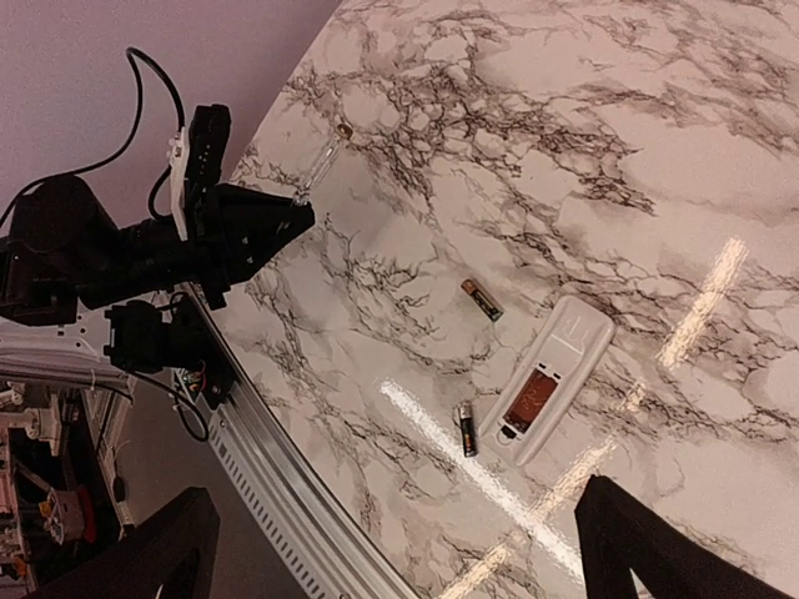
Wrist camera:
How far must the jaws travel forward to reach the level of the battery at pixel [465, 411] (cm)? 20.0 cm
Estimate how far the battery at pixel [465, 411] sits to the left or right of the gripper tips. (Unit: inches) right: 2.3 in
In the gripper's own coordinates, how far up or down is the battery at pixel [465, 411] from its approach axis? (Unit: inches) down: 5.8 in
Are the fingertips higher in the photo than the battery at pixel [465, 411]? no
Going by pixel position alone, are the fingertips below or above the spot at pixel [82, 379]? below
